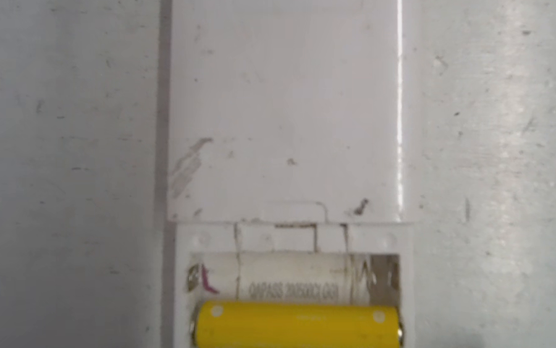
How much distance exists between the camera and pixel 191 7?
3.74 inches

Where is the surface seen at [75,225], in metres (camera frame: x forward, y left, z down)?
(0.110, 0.050, 0.012)

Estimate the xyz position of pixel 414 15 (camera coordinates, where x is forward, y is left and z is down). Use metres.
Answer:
(0.090, -0.032, -0.034)

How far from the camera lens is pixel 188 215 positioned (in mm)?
94

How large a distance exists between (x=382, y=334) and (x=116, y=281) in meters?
0.065

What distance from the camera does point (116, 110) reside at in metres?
0.109

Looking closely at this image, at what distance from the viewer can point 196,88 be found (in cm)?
9.5

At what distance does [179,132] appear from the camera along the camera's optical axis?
0.312ft

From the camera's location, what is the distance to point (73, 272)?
0.110m

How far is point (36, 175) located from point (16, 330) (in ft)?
0.116

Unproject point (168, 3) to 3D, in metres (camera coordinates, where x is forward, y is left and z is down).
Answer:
(0.108, 0.027, -0.041)

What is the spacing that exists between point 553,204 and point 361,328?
0.182 ft

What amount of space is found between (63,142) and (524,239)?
0.382 ft

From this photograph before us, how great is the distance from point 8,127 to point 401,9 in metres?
0.101

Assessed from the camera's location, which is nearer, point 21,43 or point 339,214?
point 339,214

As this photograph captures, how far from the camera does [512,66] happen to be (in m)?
0.098

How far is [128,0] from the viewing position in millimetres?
109

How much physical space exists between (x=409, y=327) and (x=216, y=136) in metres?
0.058

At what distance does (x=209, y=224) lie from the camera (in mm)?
95
